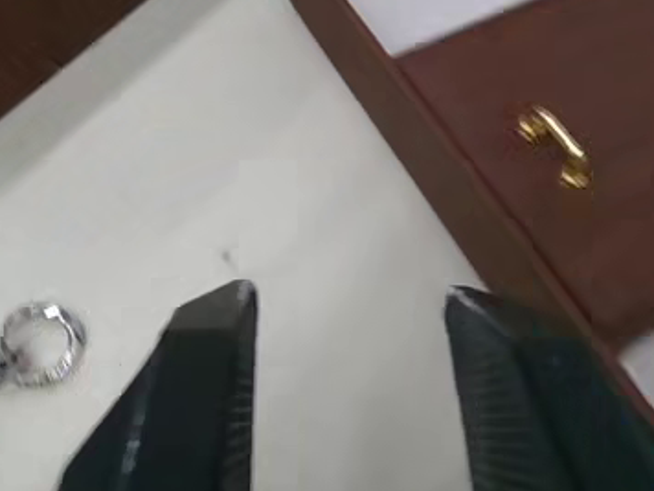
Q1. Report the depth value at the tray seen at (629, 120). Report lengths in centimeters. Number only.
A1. 16.1

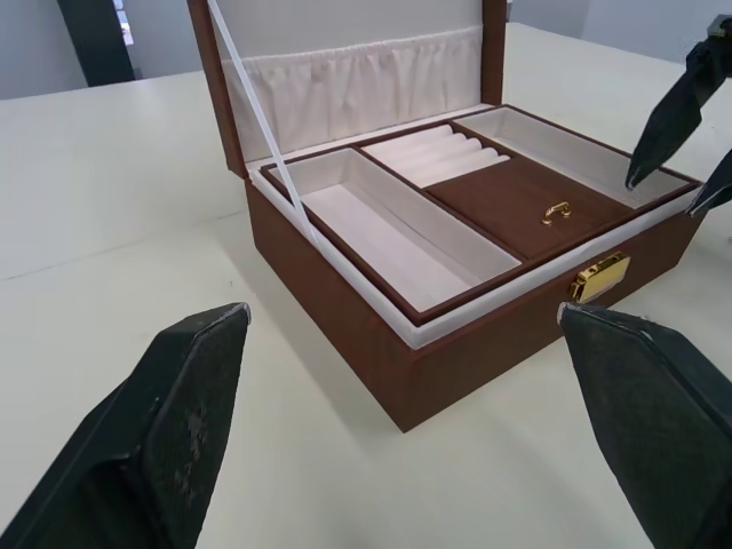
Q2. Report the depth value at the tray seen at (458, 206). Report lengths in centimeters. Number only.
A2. 24.4

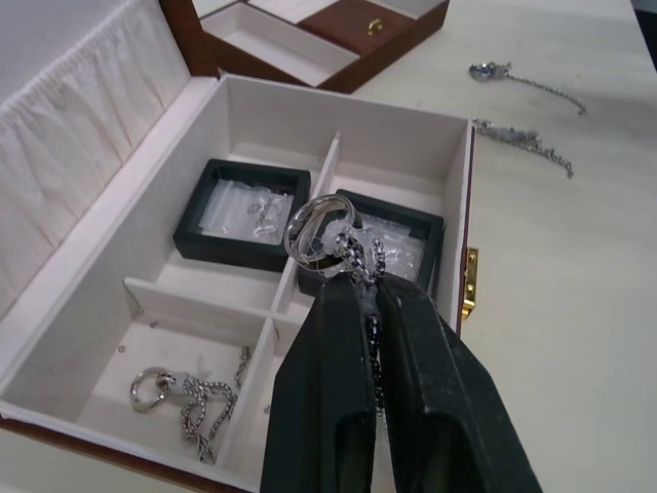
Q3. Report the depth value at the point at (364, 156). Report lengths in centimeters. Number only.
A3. 28.4

